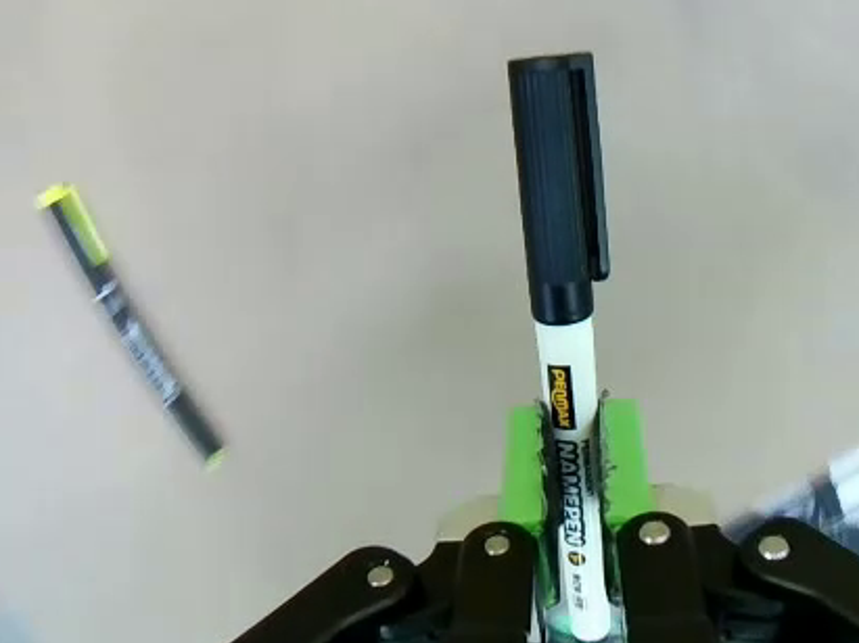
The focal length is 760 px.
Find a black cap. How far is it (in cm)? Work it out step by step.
Position in the image: (556, 132)
Edges: (550, 58), (572, 322)
Size in pixels = sqrt((572 - 550)^2 + (322 - 58)^2) = 265 px
True size ≈ 4.7 cm
Depth = focal length * true size / size in pixels = 760 * 4.7 / 265 = 13.5 cm
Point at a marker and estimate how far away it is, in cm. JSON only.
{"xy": [59, 199], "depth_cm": 27.0}
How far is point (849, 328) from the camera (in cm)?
27.7
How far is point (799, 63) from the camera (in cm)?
25.1
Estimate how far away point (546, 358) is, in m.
0.14
